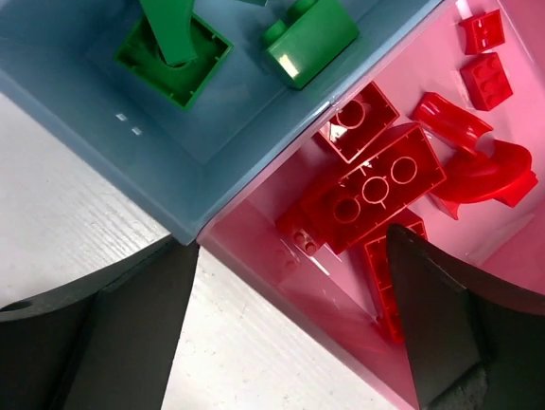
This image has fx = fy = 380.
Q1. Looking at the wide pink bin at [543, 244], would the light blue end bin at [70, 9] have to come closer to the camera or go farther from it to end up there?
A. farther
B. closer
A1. A

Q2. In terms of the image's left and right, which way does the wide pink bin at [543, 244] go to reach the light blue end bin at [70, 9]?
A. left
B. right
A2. A

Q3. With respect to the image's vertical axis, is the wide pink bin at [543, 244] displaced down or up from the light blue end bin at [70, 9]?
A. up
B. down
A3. B

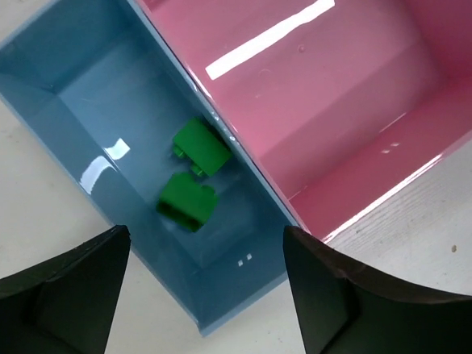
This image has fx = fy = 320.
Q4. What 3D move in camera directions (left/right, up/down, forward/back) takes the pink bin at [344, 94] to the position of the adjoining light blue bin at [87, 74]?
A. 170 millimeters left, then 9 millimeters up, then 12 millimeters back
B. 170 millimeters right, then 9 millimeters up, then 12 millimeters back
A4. A

